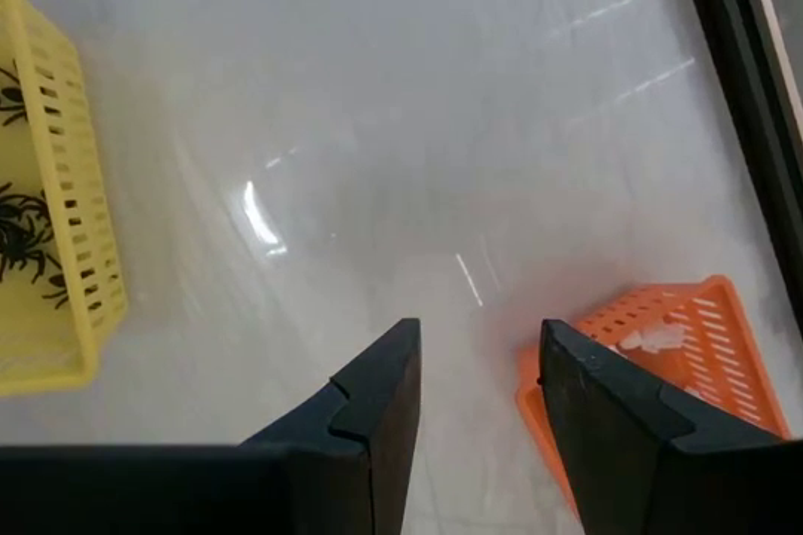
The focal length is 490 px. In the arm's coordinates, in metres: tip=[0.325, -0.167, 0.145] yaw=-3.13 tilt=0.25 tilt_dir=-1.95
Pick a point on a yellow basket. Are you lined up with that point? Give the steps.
Yellow basket: pixel (37, 342)
Where the gripper would land: (439, 265)
Gap right in the image ~ -0.183 m
Gap up in the image ~ -0.029 m
Image right, in the arm's axes = (cos(yaw), sin(yaw)) = (cos(-3.13), sin(-3.13)) = (-1.000, -0.012)
Image up, in the arm's axes = (-sin(yaw), cos(yaw)) = (0.012, -1.000)
Move = gap right * image right + gap up * image up = -0.183 * (-1.000, -0.012) + (-0.029) * (0.012, -1.000) = (0.183, 0.031) m
New position = tip + move = (0.325, -0.167) + (0.183, 0.031) = (0.508, -0.136) m
Distance to move = sqrt(0.183**2 + 0.031**2) = 0.186 m
Lined up (within 0.02 m)? 0.186 >= 0.02, so no
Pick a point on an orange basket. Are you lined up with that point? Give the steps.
Orange basket: pixel (711, 366)
Where the gripper would land: (439, 265)
Gap right in the image ~ 0.147 m
Gap up in the image ~ -0.055 m
Image right, in the arm's axes = (cos(yaw), sin(yaw)) = (cos(-3.13), sin(-3.13)) = (-1.000, -0.012)
Image up, in the arm's axes = (-sin(yaw), cos(yaw)) = (0.012, -1.000)
Move = gap right * image right + gap up * image up = 0.147 * (-1.000, -0.012) + (-0.055) * (0.012, -1.000) = (-0.148, 0.053) m
New position = tip + move = (0.325, -0.167) + (-0.148, 0.053) = (0.177, -0.114) m
Distance to move = sqrt((-0.148)**2 + 0.053**2) = 0.157 m
Lined up (within 0.02 m)? 0.157 >= 0.02, so no
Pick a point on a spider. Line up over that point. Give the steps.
Spider: pixel (18, 242)
Where the gripper would land: (439, 265)
Gap right in the image ~ -0.195 m
Gap up in the image ~ 0.015 m
Image right, in the arm's axes = (cos(yaw), sin(yaw)) = (cos(-3.13), sin(-3.13)) = (-1.000, -0.012)
Image up, in the arm's axes = (-sin(yaw), cos(yaw)) = (0.012, -1.000)
Move = gap right * image right + gap up * image up = -0.195 * (-1.000, -0.012) + 0.015 * (0.012, -1.000) = (0.195, -0.013) m
New position = tip + move = (0.325, -0.167) + (0.195, -0.013) = (0.520, -0.180) m
Distance to move = sqrt(0.195**2 + (-0.013)**2) = 0.195 m
Lined up already (within 0.02 m)? 0.195 >= 0.02, so no
